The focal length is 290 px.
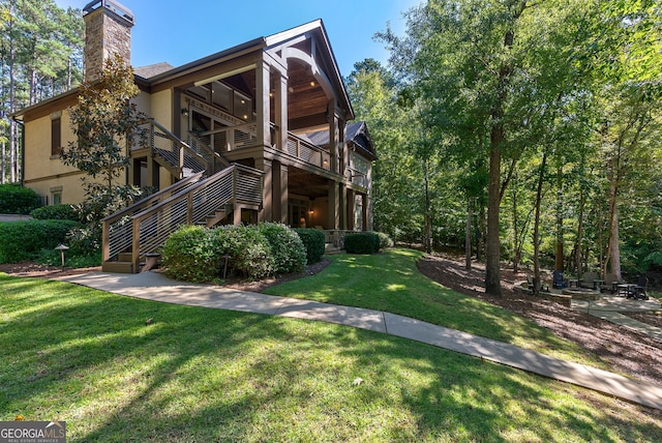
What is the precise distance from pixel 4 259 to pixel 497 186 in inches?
552

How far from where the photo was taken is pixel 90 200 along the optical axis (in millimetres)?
8367

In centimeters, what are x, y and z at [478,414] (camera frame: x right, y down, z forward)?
(132, 172, 255)

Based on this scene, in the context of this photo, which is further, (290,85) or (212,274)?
(290,85)

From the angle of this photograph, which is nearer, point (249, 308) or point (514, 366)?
point (514, 366)

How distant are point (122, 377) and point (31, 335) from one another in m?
1.63

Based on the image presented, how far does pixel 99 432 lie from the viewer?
1877 millimetres

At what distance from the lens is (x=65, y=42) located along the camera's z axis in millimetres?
27078

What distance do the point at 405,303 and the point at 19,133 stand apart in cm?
4356

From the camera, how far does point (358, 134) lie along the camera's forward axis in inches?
789

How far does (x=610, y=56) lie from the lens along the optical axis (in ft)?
19.1

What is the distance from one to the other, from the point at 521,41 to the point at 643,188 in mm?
10991

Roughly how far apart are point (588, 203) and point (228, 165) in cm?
1756

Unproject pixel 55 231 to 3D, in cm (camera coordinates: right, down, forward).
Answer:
(-825, 29, 854)

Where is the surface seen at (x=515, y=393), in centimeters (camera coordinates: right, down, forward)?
(195, 182, 302)

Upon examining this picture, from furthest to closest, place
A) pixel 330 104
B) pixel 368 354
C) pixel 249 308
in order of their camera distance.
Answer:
pixel 330 104 > pixel 249 308 > pixel 368 354

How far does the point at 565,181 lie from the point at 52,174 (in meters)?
22.3

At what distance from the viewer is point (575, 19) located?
6840 mm

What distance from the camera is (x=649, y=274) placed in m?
24.3

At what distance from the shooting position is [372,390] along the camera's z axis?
104 inches

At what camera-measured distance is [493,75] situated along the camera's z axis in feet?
26.4

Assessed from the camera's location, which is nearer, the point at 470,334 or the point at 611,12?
the point at 470,334

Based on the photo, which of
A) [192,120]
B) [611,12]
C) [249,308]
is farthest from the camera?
[192,120]
